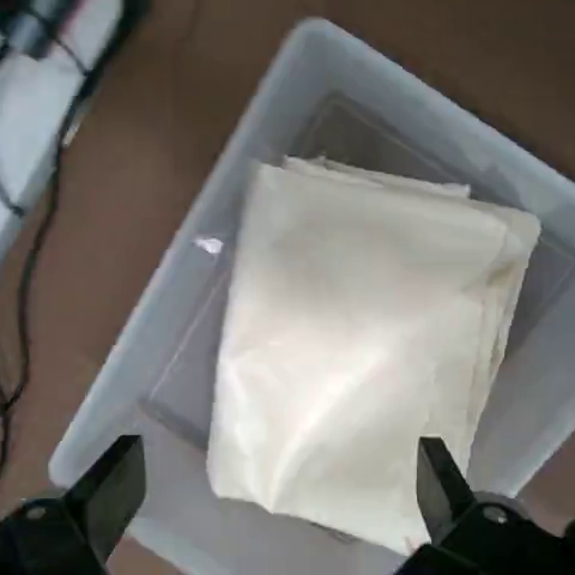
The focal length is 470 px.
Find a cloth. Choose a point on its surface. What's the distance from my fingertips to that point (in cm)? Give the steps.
Where the fingertips would meet: pixel (284, 445), depth ≈ 15.6 cm
Cloth: pixel (374, 290), depth ≈ 28.2 cm
Forward = object depth − fingertip depth = 28.2 − 15.6 = 12.6 cm
Right of the fingertips ≈ 4.8 cm
Down from the fingertips ≈ -5.3 cm
Distance = √(forward² + right² + down²) = √(12.6² + 4.8² + (-5.3)²) = 14.5 cm
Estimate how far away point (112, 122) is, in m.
0.357
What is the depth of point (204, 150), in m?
0.352
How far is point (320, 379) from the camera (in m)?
0.298
